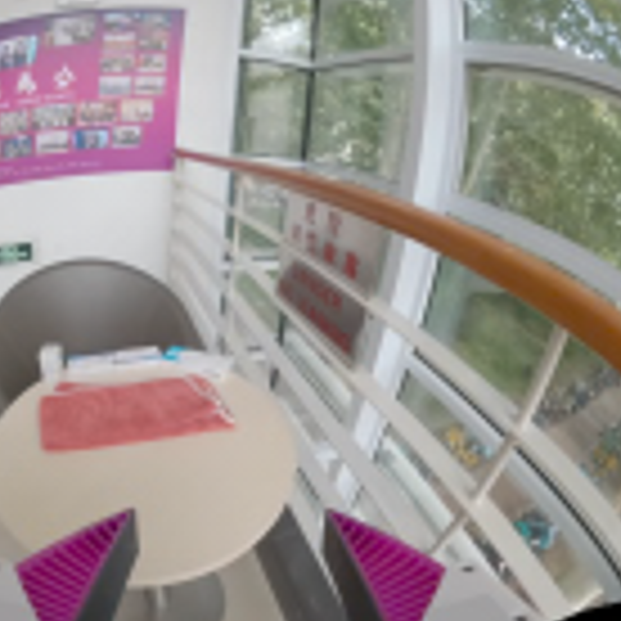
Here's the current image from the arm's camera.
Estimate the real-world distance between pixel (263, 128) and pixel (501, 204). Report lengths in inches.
Around 71 inches, point to point.
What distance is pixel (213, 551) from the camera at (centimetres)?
The depth is 48 centimetres.
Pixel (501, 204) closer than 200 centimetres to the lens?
yep
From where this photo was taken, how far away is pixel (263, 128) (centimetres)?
263 centimetres or so.
